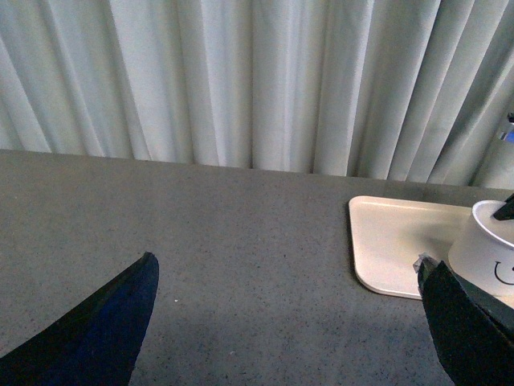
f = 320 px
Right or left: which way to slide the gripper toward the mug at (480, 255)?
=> Right.
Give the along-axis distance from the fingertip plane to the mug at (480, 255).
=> I'd say 20.9cm.
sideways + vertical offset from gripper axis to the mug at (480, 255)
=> It's 25.2cm right and 17.3cm down in the gripper's frame.
